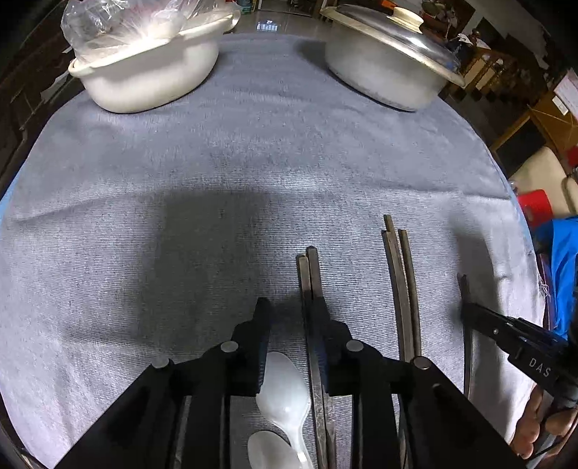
Input: In this picture, how far from the camera is the spot at pixel (466, 320)?
A: 9.9 cm B: 20.9 cm C: 14.4 cm
Output: C
Input: Which of these is closer to the viewer: the spot at pixel (288, 377) or the spot at pixel (293, 75)?
A: the spot at pixel (288, 377) B: the spot at pixel (293, 75)
Output: A
Input: Less than 8 cm from the camera: is that where the spot at pixel (328, 163) is?
A: No B: Yes
Output: A
Input: How far away does the spot at pixel (229, 289) sit from the point where this was shot?
A: 12.9 cm B: 6.1 cm C: 2.9 cm
Output: A
Input: Checking: how far is the spot at pixel (394, 253) from my camera right now?
A: 16.1 cm B: 25.0 cm C: 6.6 cm D: 10.3 cm
Output: A
Input: depth from camera for the spot at pixel (267, 409)
A: 3.4 cm B: 4.9 cm C: 6.9 cm D: 9.9 cm
Output: D
Input: Please determine how far apart the spot at pixel (267, 409) and the spot at pixel (293, 75) are.
A: 54.5 cm B: 33.7 cm
Output: B
